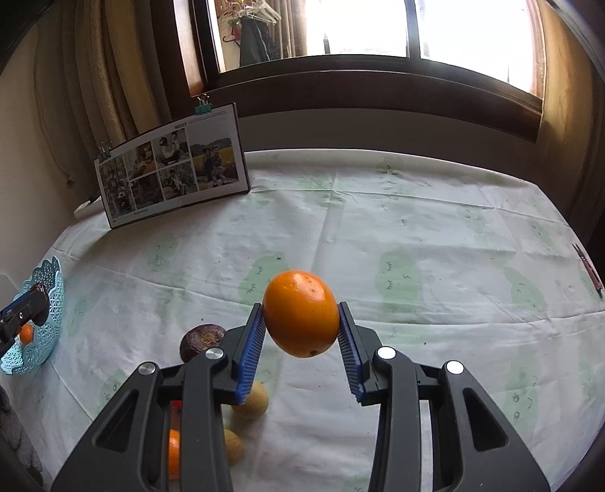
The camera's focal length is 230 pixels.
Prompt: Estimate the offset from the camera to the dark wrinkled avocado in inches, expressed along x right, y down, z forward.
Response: (-2.7, 2.5, 5.9)

